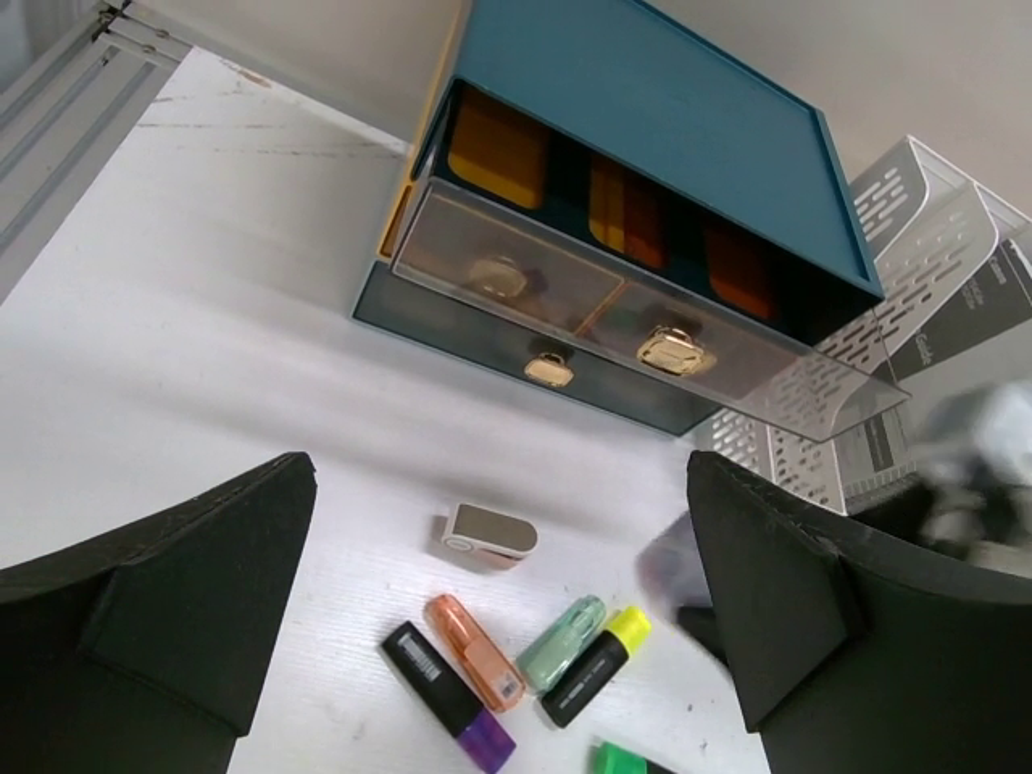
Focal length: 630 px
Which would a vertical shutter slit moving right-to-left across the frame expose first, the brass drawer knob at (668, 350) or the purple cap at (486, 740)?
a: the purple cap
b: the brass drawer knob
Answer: b
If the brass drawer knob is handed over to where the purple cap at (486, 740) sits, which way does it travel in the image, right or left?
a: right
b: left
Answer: b
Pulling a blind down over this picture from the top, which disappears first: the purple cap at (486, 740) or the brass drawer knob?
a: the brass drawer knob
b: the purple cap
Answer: a
